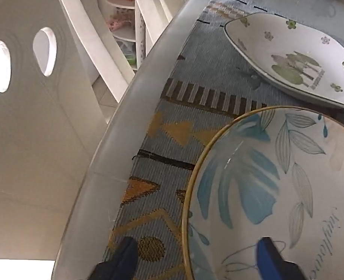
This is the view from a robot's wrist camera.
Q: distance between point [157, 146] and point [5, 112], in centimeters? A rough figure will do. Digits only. 15
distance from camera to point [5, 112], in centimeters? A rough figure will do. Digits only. 17
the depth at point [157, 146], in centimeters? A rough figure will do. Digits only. 18
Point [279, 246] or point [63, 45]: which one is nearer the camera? point [279, 246]
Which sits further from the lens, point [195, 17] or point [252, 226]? point [195, 17]
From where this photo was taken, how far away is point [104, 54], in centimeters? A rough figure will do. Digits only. 29
